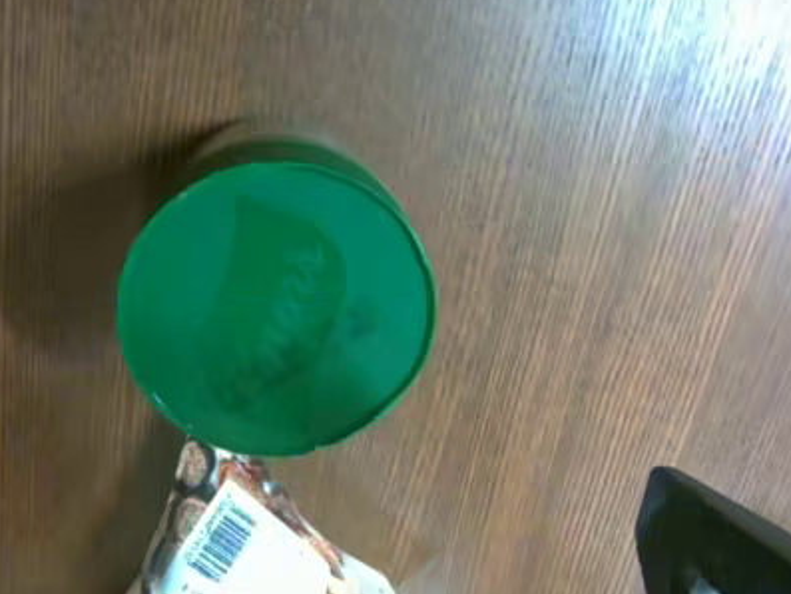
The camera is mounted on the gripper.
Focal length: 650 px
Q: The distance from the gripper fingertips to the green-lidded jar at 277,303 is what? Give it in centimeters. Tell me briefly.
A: Straight-line range from the fingertips to the green-lidded jar at 277,303: 4.6 centimeters.
